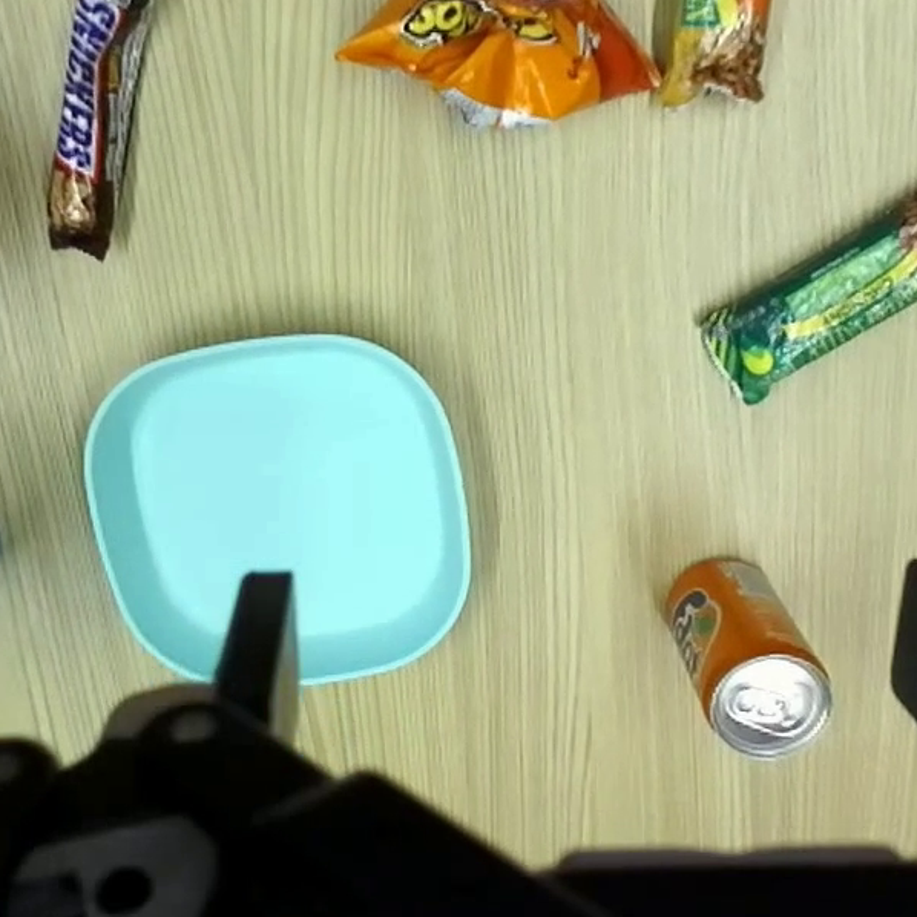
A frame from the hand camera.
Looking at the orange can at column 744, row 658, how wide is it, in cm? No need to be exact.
5
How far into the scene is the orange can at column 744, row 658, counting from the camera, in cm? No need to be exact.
49
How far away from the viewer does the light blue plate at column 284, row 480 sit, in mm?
581
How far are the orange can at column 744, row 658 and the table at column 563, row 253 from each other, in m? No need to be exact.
0.21
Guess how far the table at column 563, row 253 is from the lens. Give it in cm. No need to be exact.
54
